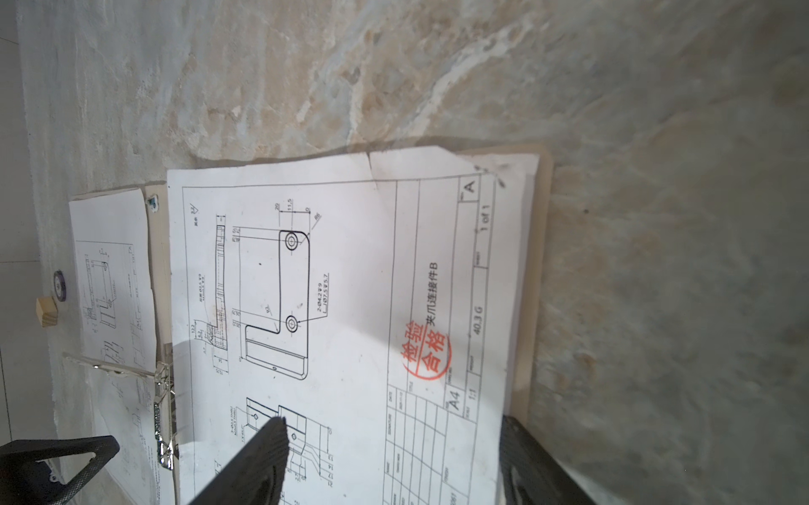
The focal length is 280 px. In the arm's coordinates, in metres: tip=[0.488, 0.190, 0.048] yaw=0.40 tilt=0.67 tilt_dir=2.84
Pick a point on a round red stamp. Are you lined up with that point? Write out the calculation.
Round red stamp: at (427, 350)
Going straight down, the gripper lands at: (421, 397)
Error right in the picture: about 0.004 m
Error up in the picture: about 0.019 m
Picture right, in the arm's axes = (cos(yaw), sin(yaw)) = (cos(0.40), sin(0.40)) = (0.921, 0.389)
Picture up, in the arm's axes = (-sin(yaw), cos(yaw)) = (-0.389, 0.921)
Move = error right * picture right + error up * picture up = 0.004 * (0.921, 0.389) + 0.019 * (-0.389, 0.921) = (-0.004, 0.019) m
New position = tip + move = (0.488, 0.190) + (-0.004, 0.019) = (0.484, 0.209) m
Length of the move = sqrt((-0.004)^2 + 0.019^2) = 0.019 m
Lined up (within 0.02 m)? 0.019 < 0.02, so yes
